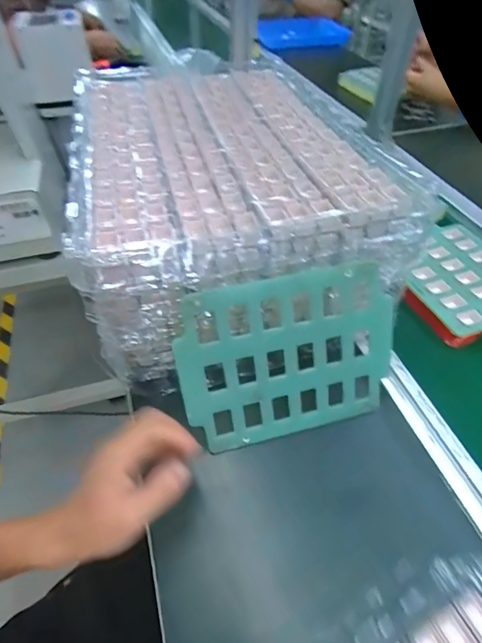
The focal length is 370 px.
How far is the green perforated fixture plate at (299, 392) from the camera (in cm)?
38.1
